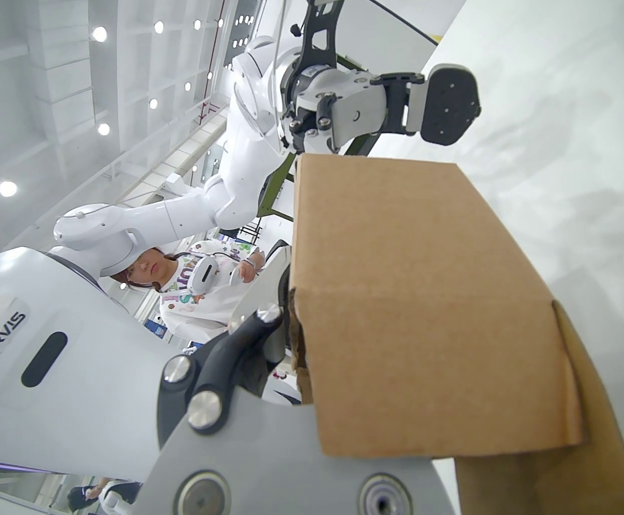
- the spot at pixel (227,32) z distance from camera (meters): 4.82
- the spot at pixel (337,224) z distance from camera (meters): 0.09
- the spot at pixel (86,280) z distance from camera (meters): 0.36
- the spot at pixel (468,283) z distance from camera (meters): 0.07
- the spot at pixel (176,128) z distance from camera (meters): 5.42
- the spot at pixel (464,165) z distance from camera (meters): 0.27
- range to the spot at pixel (148,310) (meters): 4.85
- distance from the spot at pixel (337,224) to the spot at pixel (176,128) (meters): 7.00
